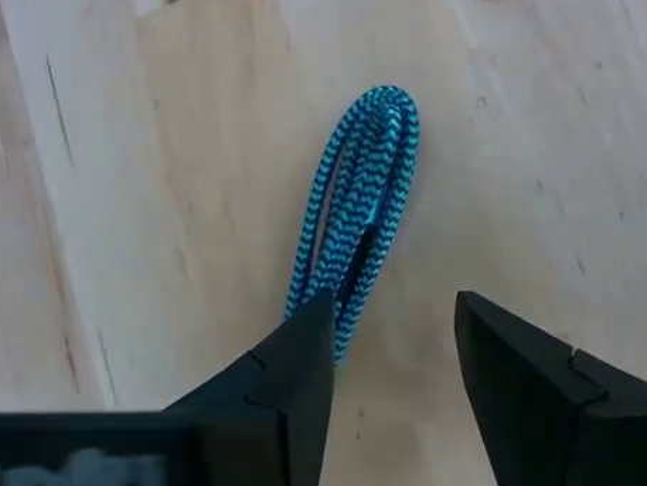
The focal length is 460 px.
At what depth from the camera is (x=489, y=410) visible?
0.09m

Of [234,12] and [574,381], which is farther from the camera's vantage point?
[234,12]

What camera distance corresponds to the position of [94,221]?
0.15 m

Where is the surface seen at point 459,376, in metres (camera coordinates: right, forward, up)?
(0.035, 0.115, -0.034)

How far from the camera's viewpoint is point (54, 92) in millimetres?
153

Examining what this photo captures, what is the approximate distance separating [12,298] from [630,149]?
0.18 metres

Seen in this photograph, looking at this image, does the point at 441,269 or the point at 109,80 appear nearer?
the point at 441,269

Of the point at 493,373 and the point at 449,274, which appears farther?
the point at 449,274

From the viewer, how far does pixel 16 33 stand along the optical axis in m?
0.16

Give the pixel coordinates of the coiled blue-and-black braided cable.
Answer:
(353, 199)

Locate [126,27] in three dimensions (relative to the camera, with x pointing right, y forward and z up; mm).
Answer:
(-60, 145, 66)

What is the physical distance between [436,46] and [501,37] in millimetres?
16

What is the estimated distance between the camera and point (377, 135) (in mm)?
112

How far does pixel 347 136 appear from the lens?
11.7 cm

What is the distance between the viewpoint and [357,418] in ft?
0.40

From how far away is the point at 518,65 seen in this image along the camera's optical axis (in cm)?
11.1

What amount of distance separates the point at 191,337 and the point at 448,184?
3.31 inches

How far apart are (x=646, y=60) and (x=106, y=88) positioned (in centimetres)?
15.0
